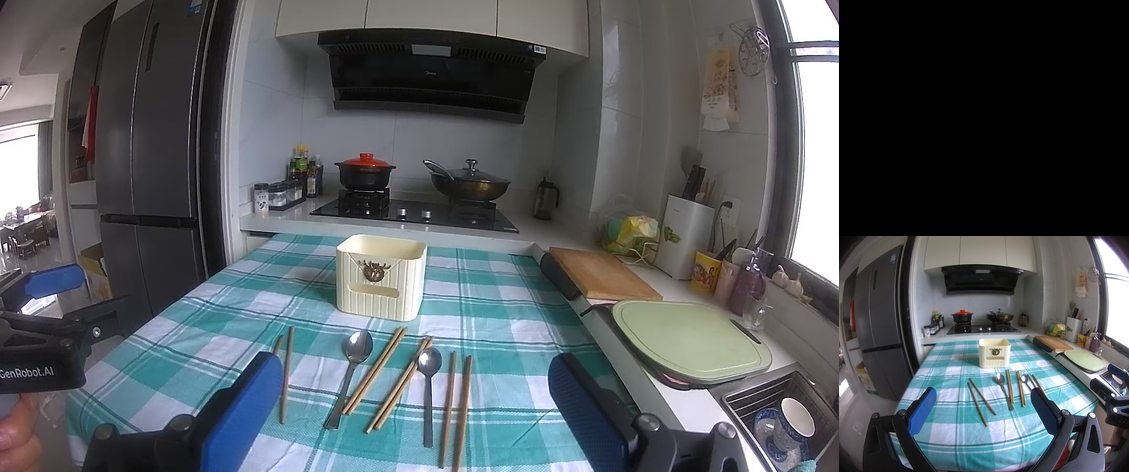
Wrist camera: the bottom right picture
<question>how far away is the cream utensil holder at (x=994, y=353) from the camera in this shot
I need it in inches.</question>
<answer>22.1 in</answer>
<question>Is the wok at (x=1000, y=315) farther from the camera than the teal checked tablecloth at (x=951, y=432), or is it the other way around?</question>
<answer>the wok</answer>
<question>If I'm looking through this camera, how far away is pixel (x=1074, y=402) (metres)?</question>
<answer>0.318 m</answer>
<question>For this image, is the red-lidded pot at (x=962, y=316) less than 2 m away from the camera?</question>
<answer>yes</answer>
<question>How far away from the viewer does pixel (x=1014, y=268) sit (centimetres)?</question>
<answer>91.4 cm</answer>
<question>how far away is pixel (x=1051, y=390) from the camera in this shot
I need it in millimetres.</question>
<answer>412 mm</answer>
